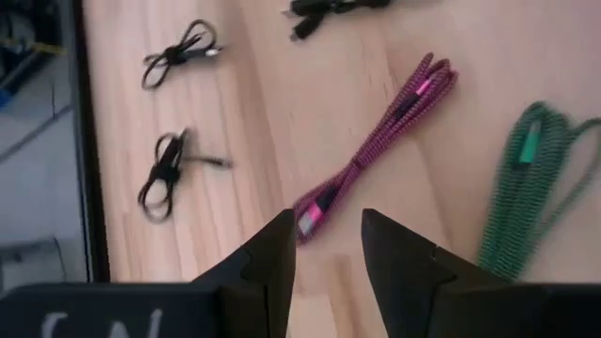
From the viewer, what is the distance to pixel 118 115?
1.295ft

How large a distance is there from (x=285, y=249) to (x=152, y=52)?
377 mm

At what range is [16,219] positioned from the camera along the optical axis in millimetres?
2609

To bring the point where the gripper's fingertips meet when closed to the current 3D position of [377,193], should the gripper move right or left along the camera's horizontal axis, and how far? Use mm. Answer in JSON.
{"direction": "right", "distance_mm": 43}

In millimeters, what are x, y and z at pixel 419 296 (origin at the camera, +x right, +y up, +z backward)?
(25, -27, -65)

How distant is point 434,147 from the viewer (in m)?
0.201

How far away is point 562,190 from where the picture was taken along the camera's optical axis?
0.167 m

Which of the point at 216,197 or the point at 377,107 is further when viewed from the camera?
the point at 216,197

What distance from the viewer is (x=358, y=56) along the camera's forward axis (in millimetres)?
233

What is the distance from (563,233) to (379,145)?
0.114 m

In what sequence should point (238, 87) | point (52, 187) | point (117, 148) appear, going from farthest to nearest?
point (52, 187), point (117, 148), point (238, 87)

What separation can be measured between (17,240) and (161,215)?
322.6 cm

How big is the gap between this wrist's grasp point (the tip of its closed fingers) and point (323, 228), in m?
0.130

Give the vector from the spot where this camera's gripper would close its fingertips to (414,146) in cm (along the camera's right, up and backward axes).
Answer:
(6.6, 3.6, -9.8)

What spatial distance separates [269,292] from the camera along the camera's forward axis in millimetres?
62

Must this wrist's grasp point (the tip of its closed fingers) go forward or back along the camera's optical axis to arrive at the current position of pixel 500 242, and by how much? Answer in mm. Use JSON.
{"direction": "forward", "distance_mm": 62}

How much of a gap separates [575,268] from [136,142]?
0.416 m

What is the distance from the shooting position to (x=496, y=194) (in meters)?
0.178

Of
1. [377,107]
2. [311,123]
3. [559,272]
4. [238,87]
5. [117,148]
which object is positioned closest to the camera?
[559,272]

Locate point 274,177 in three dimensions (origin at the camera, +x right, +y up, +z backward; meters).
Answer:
(-0.024, -0.005, -0.263)

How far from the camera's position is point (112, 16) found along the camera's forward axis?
1.381 ft

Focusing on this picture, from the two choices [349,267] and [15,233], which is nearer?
[349,267]

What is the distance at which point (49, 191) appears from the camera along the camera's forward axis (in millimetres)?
2372

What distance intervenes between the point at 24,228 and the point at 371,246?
11.154ft

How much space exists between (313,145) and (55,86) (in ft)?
10.152

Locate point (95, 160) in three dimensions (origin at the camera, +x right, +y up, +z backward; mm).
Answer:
(-281, 16, -407)

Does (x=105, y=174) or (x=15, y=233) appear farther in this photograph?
(x=15, y=233)
